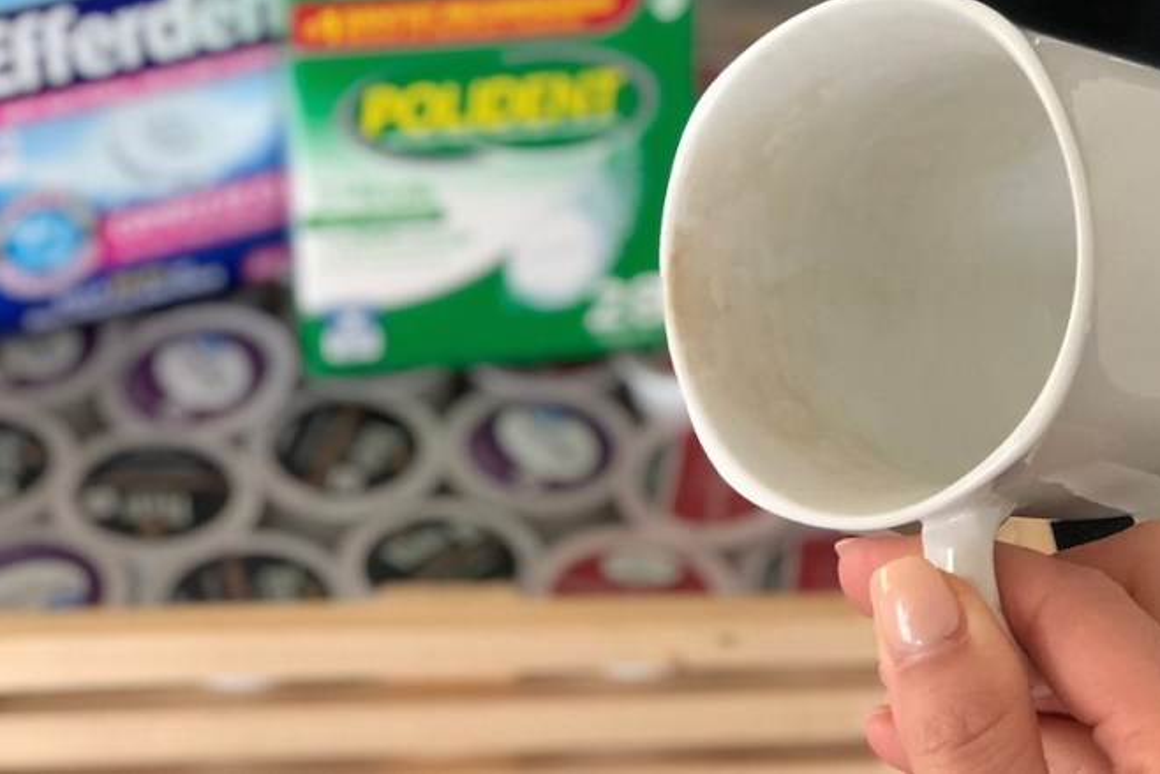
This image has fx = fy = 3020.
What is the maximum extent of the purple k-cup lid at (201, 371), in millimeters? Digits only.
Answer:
49
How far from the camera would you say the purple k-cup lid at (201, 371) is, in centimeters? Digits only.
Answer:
73.8
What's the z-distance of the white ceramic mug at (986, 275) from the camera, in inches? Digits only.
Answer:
22.2
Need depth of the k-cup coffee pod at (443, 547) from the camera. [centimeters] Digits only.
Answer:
70.4
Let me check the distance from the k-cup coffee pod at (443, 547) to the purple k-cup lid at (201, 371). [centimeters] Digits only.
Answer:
8.3
